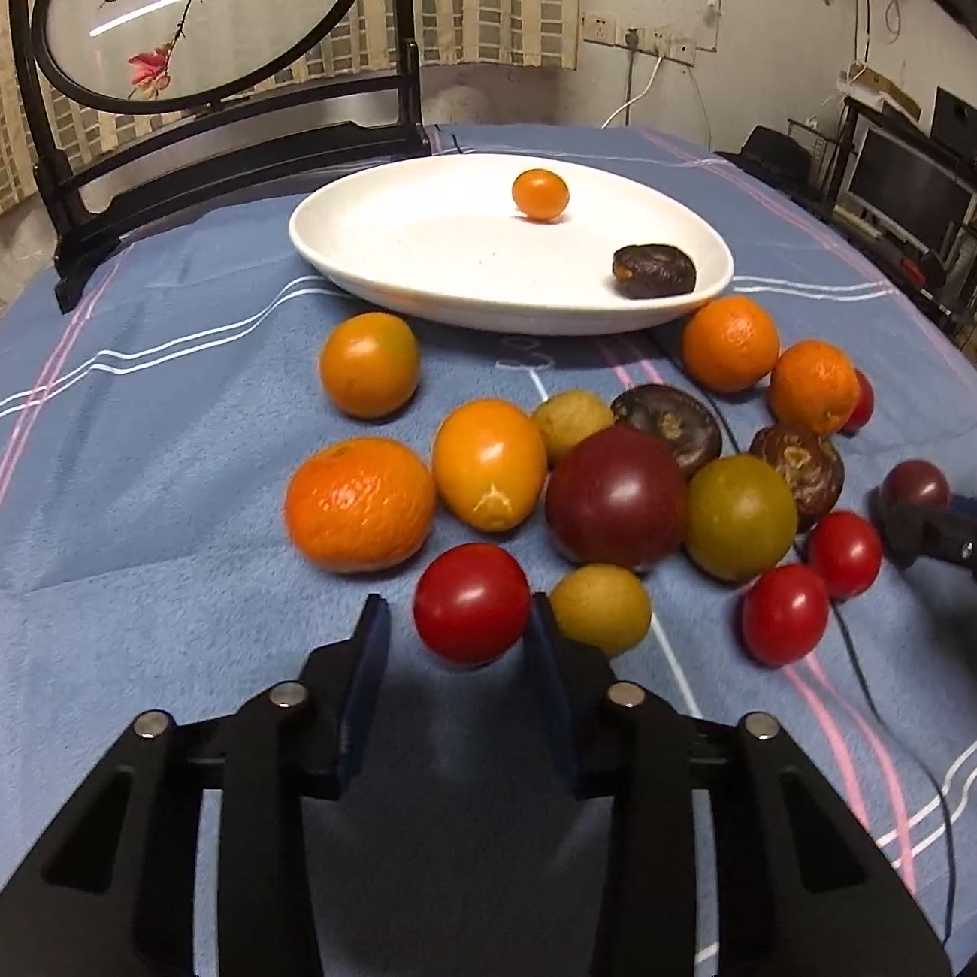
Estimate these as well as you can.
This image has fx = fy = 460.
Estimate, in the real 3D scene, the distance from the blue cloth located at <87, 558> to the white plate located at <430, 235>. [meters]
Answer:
0.251
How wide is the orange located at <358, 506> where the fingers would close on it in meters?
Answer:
0.041
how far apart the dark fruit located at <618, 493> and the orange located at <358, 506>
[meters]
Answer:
0.064
